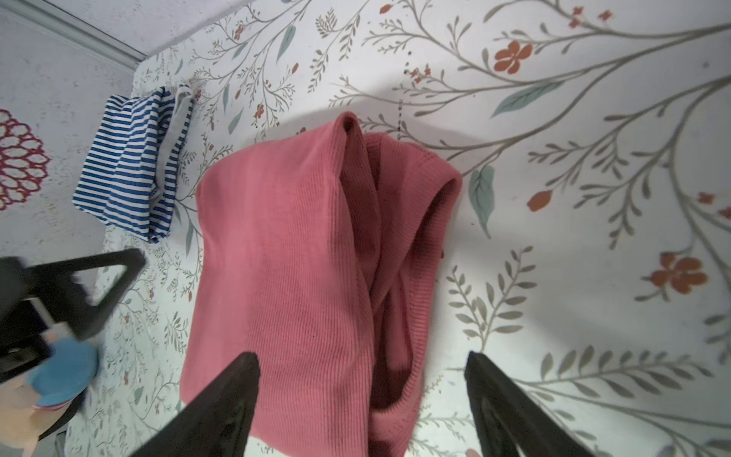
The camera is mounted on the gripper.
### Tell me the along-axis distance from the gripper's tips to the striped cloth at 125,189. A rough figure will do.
24 centimeters

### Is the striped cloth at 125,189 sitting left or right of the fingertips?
Left

